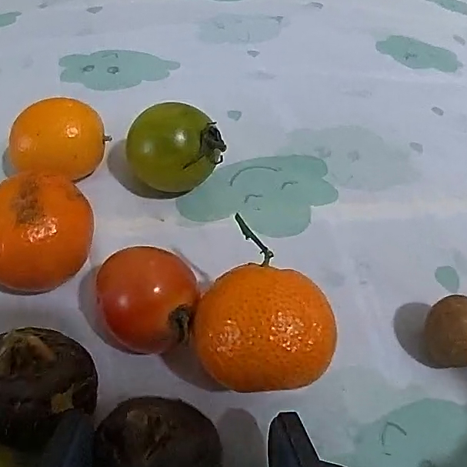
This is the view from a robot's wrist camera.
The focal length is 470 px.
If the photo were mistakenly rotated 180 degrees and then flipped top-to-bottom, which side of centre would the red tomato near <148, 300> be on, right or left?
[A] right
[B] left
A
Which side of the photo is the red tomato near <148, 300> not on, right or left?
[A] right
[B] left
A
